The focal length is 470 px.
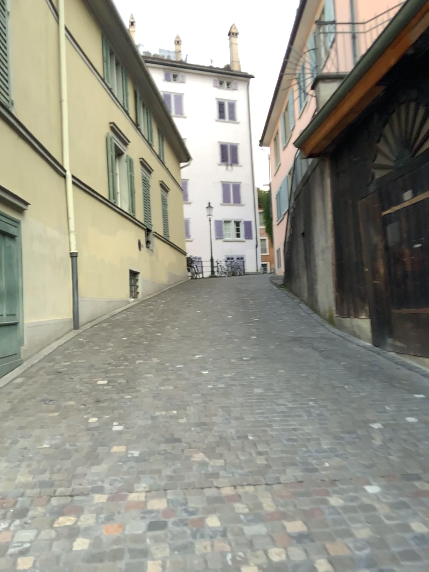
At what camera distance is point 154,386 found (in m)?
4.88

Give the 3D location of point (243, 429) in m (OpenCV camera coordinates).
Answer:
(0.22, 1.13, 3.71)

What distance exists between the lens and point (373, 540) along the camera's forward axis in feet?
7.41

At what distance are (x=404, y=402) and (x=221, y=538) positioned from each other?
102 inches

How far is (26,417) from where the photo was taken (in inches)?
157

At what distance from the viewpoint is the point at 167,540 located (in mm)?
2295

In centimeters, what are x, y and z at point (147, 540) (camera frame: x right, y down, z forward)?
(-33, 124, 230)

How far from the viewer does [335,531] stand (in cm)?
233

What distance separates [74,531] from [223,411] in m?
1.93

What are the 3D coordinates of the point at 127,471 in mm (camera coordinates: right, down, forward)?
(-557, 1183, 2998)

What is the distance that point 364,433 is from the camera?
3576 mm

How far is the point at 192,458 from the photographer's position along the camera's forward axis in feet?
10.5

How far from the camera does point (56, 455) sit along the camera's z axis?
10.6 ft

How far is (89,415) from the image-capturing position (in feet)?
13.2
